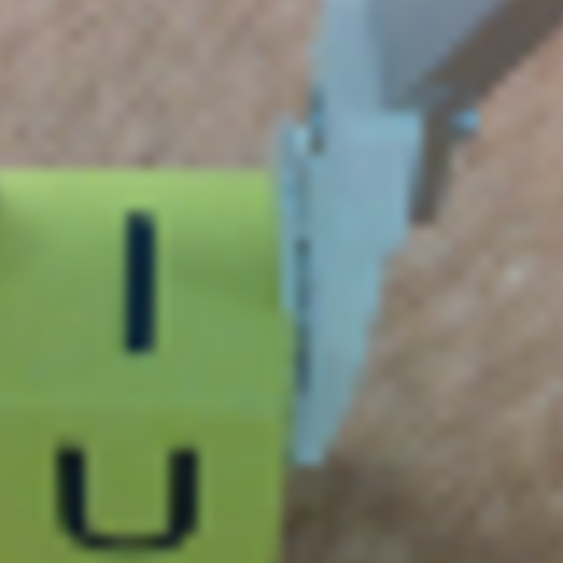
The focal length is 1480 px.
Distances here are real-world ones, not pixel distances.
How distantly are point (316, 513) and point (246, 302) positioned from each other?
46 millimetres

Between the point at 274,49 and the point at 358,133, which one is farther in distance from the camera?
the point at 274,49

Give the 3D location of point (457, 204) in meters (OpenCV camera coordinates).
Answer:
(0.028, -0.012, 0.241)

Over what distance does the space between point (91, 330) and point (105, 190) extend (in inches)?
0.80

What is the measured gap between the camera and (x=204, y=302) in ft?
0.538

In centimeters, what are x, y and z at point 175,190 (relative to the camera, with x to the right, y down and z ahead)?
(-1.2, -1.1, 17.4)

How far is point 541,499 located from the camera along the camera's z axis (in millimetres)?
203

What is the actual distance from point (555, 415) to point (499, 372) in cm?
1.0

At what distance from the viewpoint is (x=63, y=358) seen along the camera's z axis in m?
0.159

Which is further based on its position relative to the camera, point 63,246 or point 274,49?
point 274,49

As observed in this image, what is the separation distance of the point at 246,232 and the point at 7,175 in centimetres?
3.0

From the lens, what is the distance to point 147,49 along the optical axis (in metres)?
0.263

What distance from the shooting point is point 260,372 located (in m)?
0.159

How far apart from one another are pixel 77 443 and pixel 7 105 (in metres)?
0.105

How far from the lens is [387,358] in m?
0.218

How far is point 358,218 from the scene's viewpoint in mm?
157

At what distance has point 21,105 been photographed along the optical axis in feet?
0.824

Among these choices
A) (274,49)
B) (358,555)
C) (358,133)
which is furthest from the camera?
(274,49)

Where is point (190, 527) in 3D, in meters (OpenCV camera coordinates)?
(-0.011, 0.029, 0.174)

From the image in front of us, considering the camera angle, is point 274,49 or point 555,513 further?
point 274,49

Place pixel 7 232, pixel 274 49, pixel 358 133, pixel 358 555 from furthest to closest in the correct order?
1. pixel 274 49
2. pixel 358 555
3. pixel 7 232
4. pixel 358 133

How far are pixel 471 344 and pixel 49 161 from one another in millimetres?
75

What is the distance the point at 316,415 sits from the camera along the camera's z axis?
0.182 metres
